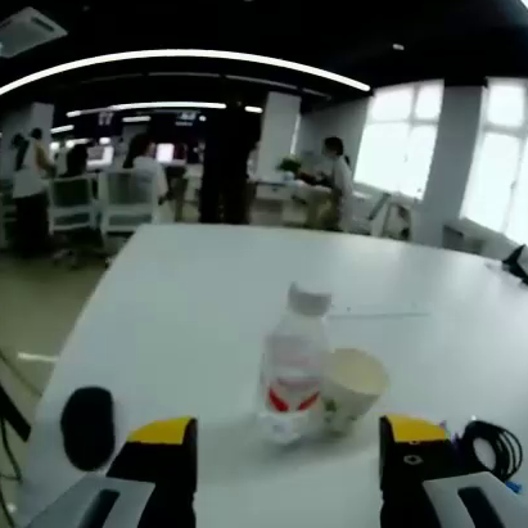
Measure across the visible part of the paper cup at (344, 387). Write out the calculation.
Physical size ≈ 7.8 cm
Edge pixels: (323, 412), (371, 356)
Size in pixels = √((371 - 323)² + (412 - 356)²) = 74 px
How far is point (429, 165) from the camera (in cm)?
278.7
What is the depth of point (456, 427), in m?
0.296
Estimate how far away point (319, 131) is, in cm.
533.1
